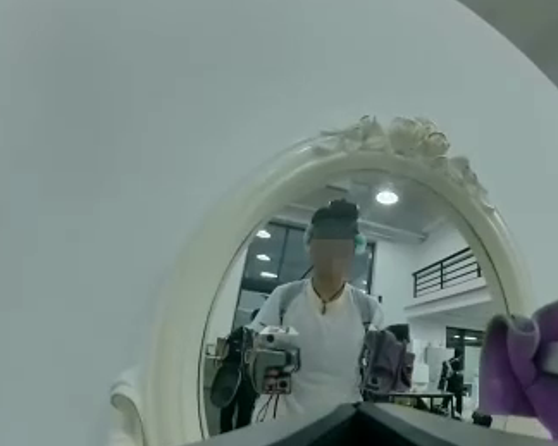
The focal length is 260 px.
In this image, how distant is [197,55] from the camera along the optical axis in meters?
0.44

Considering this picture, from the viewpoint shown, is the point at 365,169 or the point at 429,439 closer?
the point at 429,439

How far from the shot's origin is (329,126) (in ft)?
1.24

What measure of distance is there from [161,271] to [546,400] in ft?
1.26

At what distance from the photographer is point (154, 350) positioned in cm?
24.2

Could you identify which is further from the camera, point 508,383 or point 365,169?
point 365,169

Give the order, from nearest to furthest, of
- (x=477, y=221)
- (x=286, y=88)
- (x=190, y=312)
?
(x=190, y=312) < (x=477, y=221) < (x=286, y=88)

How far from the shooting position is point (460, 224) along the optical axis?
1.203ft

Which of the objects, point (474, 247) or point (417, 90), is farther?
point (417, 90)

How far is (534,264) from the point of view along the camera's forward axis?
311mm

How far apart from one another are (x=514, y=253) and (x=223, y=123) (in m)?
0.48

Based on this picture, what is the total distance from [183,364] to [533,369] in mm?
321

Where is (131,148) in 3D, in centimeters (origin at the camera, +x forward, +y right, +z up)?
(35.5, -20.0, 10.4)

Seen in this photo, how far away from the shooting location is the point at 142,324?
266 millimetres

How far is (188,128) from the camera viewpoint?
14.61 inches

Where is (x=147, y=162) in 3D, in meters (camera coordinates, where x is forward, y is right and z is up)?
(0.347, -0.172, 0.082)

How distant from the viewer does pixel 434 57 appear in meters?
0.55

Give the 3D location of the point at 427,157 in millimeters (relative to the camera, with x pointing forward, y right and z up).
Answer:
(355, 217, 108)

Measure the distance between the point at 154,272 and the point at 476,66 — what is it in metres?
0.90

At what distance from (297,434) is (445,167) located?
40.8cm

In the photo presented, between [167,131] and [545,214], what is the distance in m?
0.69

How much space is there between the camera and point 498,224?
0.32 m

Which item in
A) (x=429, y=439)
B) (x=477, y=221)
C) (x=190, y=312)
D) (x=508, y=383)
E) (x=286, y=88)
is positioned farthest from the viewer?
(x=286, y=88)
